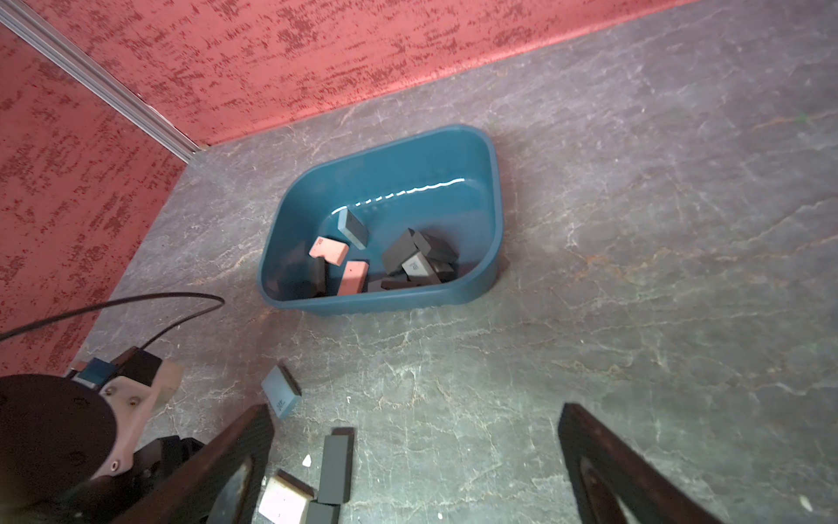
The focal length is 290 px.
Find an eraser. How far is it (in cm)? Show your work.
Pixel: (281, 391)
Endpoints: (269, 372), (292, 408)
Span in the image = sqrt((292 - 269)^2 + (408 - 372)^2) = 43 px
Real span ≈ 4.6 cm
Depth = focal length * real span / span in the image = 290 * 4.6 / 43 = 31.0 cm
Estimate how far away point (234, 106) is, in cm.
58.7
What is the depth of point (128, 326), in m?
0.460
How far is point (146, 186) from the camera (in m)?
0.635
